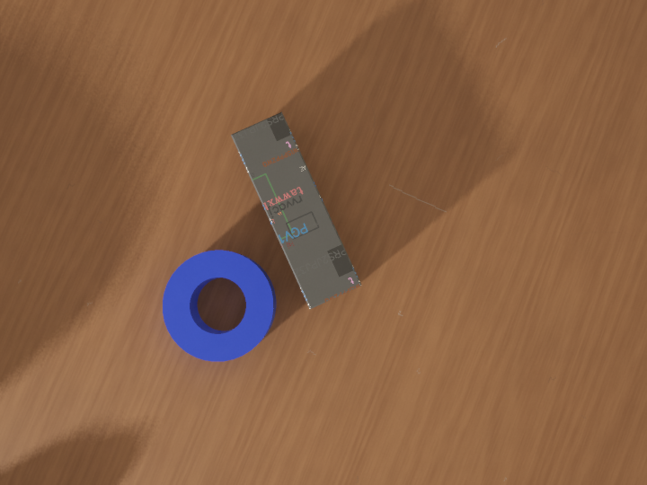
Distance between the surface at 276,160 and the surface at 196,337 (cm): 10.9 cm
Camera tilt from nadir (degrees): 4 degrees
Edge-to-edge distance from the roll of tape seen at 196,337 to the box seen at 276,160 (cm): 1.6 cm
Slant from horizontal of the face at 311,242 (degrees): 0 degrees
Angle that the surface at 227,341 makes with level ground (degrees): 0 degrees
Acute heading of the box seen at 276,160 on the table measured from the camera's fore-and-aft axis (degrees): 25 degrees
